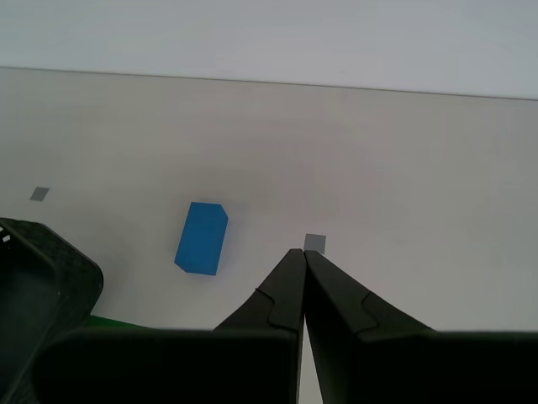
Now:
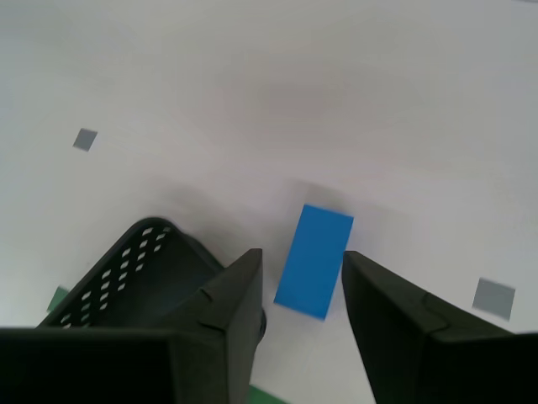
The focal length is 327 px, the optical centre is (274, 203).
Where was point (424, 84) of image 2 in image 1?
[265, 130]
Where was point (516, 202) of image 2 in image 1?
[322, 187]
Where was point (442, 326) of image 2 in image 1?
on the gripper
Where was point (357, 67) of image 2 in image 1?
[225, 125]
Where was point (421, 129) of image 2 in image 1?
[265, 155]
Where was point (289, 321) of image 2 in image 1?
[190, 284]
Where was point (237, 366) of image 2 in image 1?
on the gripper
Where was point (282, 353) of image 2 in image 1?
[186, 307]
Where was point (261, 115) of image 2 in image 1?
[165, 160]
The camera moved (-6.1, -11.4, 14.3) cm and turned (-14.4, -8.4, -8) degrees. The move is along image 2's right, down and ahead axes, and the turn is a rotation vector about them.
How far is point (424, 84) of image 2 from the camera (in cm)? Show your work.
Match in image 1: (265, 130)
Lens distortion: small
With the camera's turn undone = (265, 130) rotated by (14.4, 8.4, 8) degrees = (332, 38)
Shift in x = 332 - 424 = -92 px
Pixels from centre = 332 - 274 = 58 px
Depth = (focal length · move right - pixels from centre · move ahead) / shift = (327 · (-6.1) - 58 · 14.3) / (-92) = (-1994.7 - 829.4) / (-92) = -2824.1 / (-92) = 30.7 cm
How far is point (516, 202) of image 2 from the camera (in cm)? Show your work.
Match in image 1: (322, 187)
Lens distortion: small
With the camera's turn undone = (322, 187) rotated by (14.4, 8.4, 8) degrees = (384, 111)
Shift in x = 384 - 516 = -132 px
Pixels from centre = 384 - 274 = 110 px
Depth = (focal length · move right - pixels from centre · move ahead) / shift = (327 · (-6.1) - 110 · 14.3) / (-132) = (-1994.7 - 1573) / (-132) = -3567.7 / (-132) = 27.0 cm
